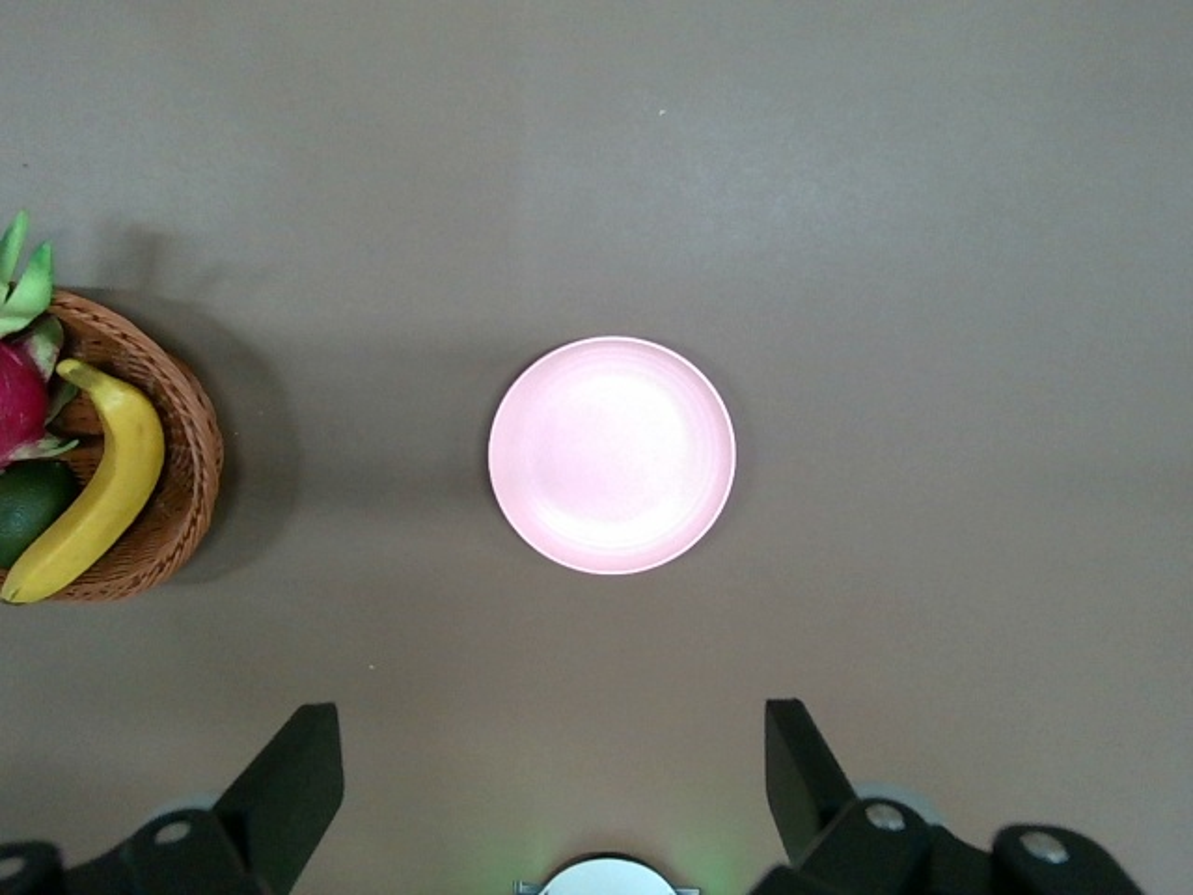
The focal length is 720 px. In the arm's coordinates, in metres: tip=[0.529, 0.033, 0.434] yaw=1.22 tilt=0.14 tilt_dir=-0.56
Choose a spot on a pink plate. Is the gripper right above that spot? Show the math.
Pink plate: at (610, 439)
Spot straight below the gripper: (596, 395)
Offset right in the image ~ 0.011 m
Offset up in the image ~ -0.035 m
Image right, in the arm's axes = (cos(yaw), sin(yaw)) = (cos(1.22), sin(1.22)) = (0.344, 0.939)
Image up, in the arm's axes = (-sin(yaw), cos(yaw)) = (-0.939, 0.344)
Move = offset right * image right + offset up * image up = 0.011 * (0.344, 0.939) + (-0.035) * (-0.939, 0.344) = (0.037, -0.002) m
New position = tip + move = (0.529, 0.033) + (0.037, -0.002) = (0.566, 0.031) m
Distance to move = sqrt(0.037**2 + (-0.002)**2) = 0.037 m
Lined up (within 0.02 m)? 0.037 >= 0.02, so no
